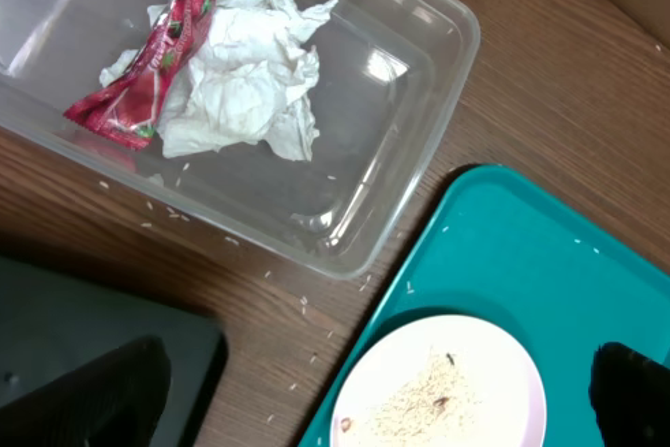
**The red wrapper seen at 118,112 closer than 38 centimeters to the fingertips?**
yep

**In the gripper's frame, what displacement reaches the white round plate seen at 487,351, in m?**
Shift 0.091 meters to the right, 0.212 meters down and 0.216 meters forward.

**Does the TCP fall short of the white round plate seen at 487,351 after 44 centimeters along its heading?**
nope

